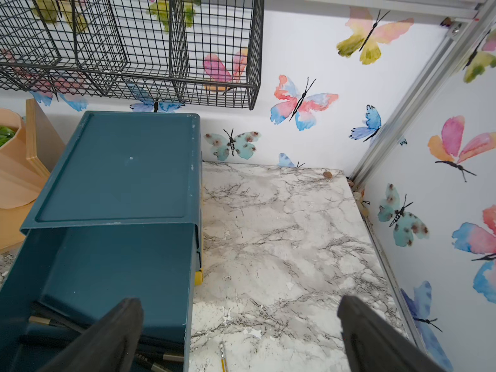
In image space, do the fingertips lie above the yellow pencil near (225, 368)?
yes
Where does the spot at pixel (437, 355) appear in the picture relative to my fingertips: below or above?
below
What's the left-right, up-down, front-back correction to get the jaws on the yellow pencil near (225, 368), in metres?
left by 0.017, down by 0.309 and forward by 0.126
